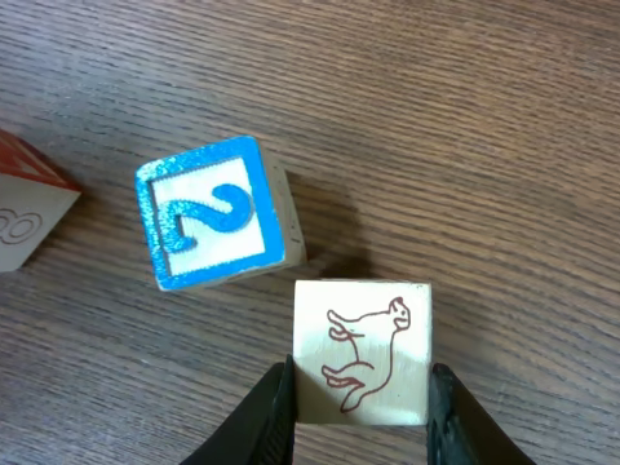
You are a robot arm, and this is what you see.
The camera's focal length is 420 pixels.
Counting the pale horse cube at x=362, y=353 and the blue cube at x=208, y=213, how many lie further left in the image than the blue cube at x=208, y=213: one or none?
Answer:
none
Shifting my gaze from the pale horse cube at x=362, y=353 to the blue cube at x=208, y=213 in this shot, do my eyes move right or left?
Answer:
left
